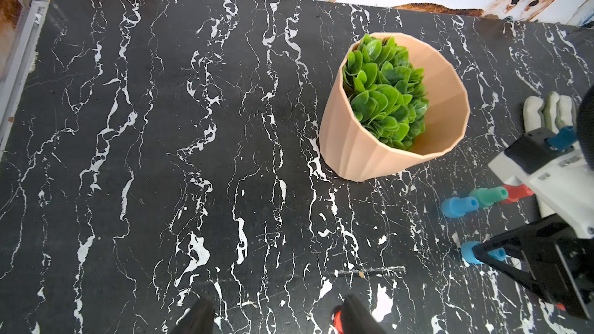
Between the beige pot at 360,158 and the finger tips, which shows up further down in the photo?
The finger tips are further down in the photo.
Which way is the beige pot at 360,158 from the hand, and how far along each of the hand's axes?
Move 8.4 cm right, 0.5 cm up and 15.3 cm forward.
